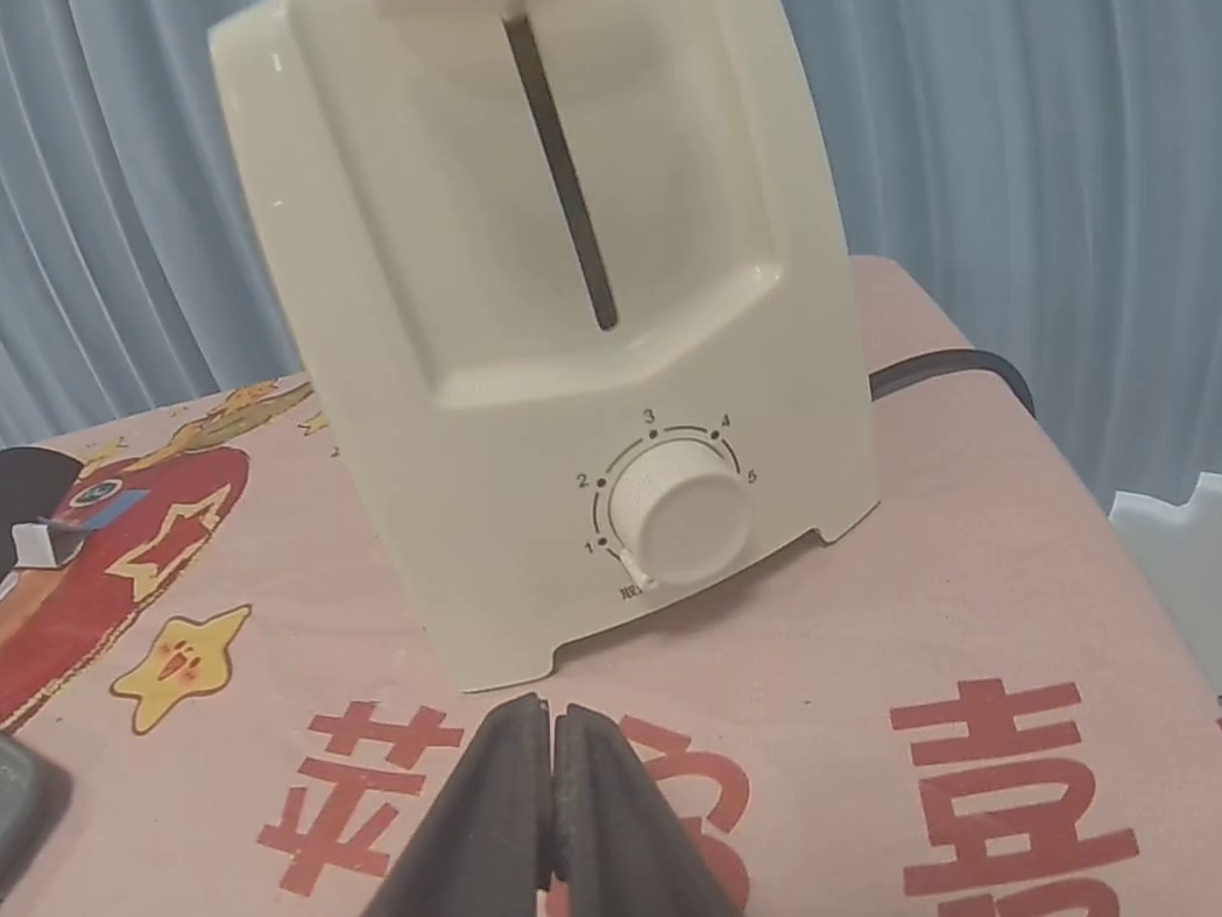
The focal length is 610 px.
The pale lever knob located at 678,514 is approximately 2.8 cm in width.
